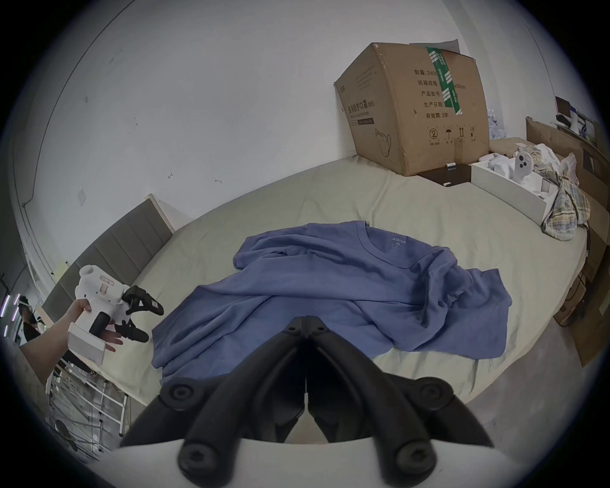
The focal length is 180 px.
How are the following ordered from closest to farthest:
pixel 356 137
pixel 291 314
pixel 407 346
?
pixel 407 346
pixel 291 314
pixel 356 137

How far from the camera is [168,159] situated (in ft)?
3.11

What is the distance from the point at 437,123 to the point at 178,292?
3.369 ft

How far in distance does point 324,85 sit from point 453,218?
1040 millimetres

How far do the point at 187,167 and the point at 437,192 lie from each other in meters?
1.38

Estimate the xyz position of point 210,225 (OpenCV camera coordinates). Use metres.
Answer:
(-0.493, -0.100, 0.862)

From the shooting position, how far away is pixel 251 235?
56.5cm

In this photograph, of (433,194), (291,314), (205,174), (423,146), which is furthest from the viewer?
(205,174)

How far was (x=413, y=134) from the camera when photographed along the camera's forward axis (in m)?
0.47

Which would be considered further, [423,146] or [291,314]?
[423,146]

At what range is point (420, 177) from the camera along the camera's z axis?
507 mm

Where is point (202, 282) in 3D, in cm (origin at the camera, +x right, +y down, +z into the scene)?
(-28.2, 10.5, 44.1)

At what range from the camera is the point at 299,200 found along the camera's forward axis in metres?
0.67

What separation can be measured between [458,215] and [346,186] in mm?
399

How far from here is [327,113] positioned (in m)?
0.91

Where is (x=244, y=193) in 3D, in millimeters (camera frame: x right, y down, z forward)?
(-413, -351, 1160)

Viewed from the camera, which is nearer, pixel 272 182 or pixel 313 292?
pixel 313 292

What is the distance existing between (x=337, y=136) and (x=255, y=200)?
0.65 meters

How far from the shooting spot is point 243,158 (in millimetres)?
1027

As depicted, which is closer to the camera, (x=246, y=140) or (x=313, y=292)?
(x=313, y=292)

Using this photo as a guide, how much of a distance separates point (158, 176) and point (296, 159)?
1046 millimetres

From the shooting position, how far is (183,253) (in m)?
0.69

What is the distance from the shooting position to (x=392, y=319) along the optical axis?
0.616ft
